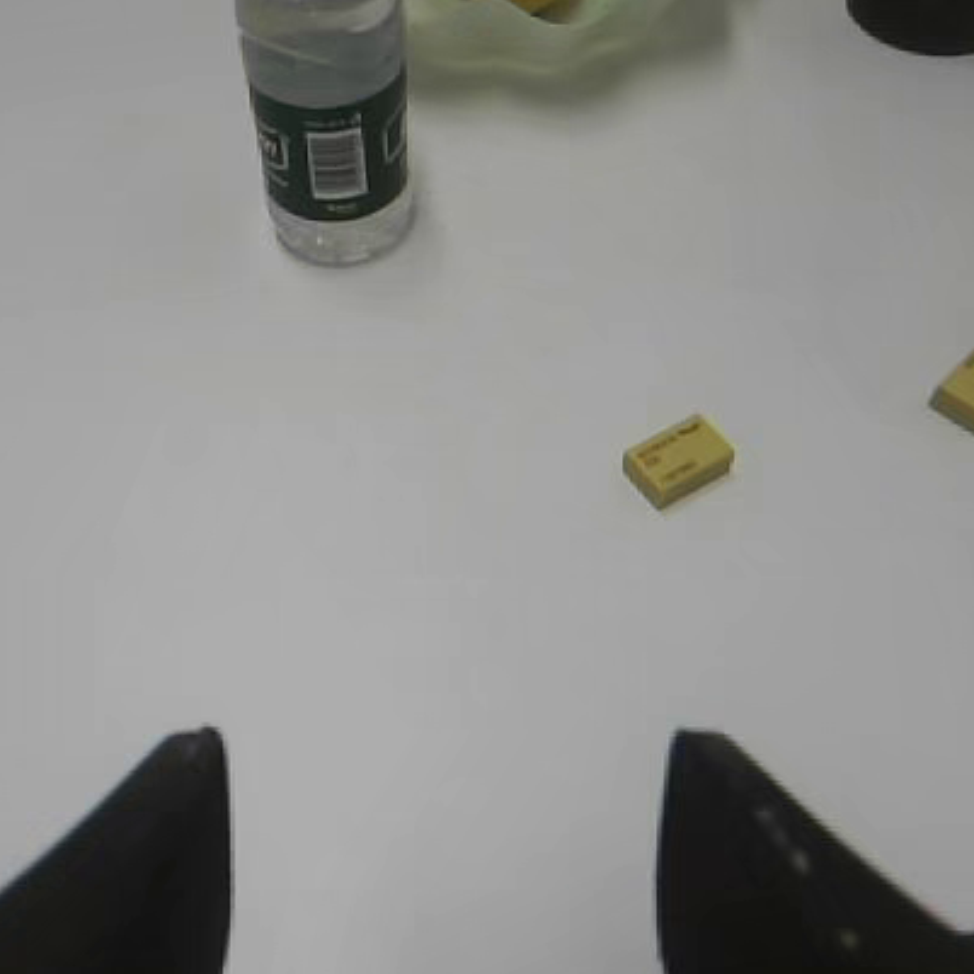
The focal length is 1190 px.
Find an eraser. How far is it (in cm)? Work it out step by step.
Location: (682, 456)
Edge pixels: (635, 484), (721, 436)
Apparent size = √((721 − 635)² + (484 − 436)²) = 98 px
True size ≈ 3.6 cm
Distance = focal length × true size / apparent size = 1190 × 3.6 / 98 = 43.7 cm
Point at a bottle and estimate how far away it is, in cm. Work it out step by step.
Location: (321, 20)
Edge pixels: (255, 113), (403, 106)
Apparent size = √((403 − 255)² + (113 − 106)²) = 148 px
True size ≈ 5.4 cm
Distance = focal length × true size / apparent size = 1190 × 5.4 / 148 = 43.4 cm
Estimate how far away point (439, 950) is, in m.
0.328
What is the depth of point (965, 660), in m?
0.374
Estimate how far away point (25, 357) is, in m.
0.462
